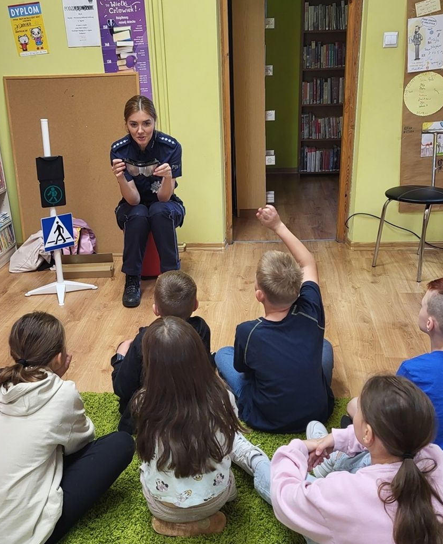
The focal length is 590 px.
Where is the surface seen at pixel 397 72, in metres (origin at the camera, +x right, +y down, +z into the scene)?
(1.07, -1.21, 3.74)

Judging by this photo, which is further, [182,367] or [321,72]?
[321,72]

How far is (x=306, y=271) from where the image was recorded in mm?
2299

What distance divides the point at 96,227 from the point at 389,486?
3.26m

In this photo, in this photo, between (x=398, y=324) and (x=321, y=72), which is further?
(x=321, y=72)

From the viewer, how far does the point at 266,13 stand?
20.1 ft

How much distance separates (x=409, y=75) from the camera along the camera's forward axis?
373 cm

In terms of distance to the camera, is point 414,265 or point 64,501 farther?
point 414,265

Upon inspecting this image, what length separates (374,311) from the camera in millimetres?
3184

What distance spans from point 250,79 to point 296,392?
130 inches

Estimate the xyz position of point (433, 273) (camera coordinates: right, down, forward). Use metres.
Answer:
(1.29, 0.01, 3.68)

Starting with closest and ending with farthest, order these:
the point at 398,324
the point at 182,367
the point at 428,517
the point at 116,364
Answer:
the point at 428,517, the point at 182,367, the point at 116,364, the point at 398,324

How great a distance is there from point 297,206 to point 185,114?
1.73 meters

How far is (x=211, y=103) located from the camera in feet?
12.8

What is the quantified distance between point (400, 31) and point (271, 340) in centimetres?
251

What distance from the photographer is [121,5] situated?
373cm

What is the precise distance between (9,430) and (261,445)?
91 cm

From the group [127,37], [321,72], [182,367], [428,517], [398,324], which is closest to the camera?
[428,517]

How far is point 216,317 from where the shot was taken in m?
3.16

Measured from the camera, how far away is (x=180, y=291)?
6.60 ft

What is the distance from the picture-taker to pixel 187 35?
12.4 feet

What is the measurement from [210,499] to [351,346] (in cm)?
136

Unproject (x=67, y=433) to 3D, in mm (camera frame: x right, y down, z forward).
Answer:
(-438, 458, 1652)
